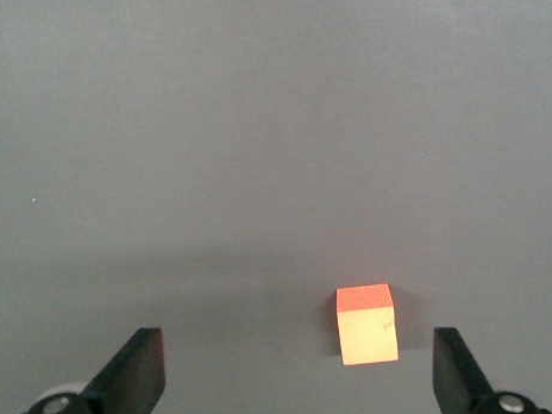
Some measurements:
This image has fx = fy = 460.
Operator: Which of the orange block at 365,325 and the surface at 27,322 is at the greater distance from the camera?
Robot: surface at 27,322
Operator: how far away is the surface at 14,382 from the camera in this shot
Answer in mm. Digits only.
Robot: 628
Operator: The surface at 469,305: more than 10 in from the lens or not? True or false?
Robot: true
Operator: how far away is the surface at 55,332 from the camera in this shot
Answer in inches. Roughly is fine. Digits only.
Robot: 24
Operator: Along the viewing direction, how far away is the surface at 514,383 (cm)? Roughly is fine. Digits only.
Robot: 55
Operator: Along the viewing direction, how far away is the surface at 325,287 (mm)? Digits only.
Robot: 547
